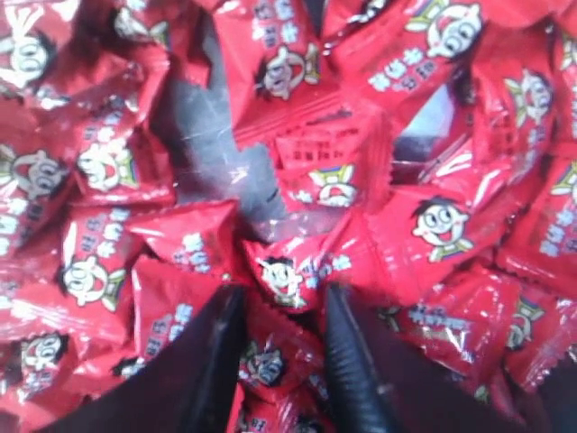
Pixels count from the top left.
Query: Estimate how far from the lens point column 471, row 300 is.
A. 19.1 cm
B. 11.9 cm
Result: B. 11.9 cm
Query: From where this photo was taken, how far away is point column 480, row 187?
A. 10.8 cm
B. 6.7 cm
C. 2.6 cm
D. 4.2 cm
Result: A. 10.8 cm
Query: Check: point column 487, row 177 nearer than 7 cm to camera?
A. Yes
B. No
Result: B. No
Query: How far is point column 138, row 193 from point column 442, row 377?
A. 16.1 cm
B. 7.9 cm
Result: B. 7.9 cm
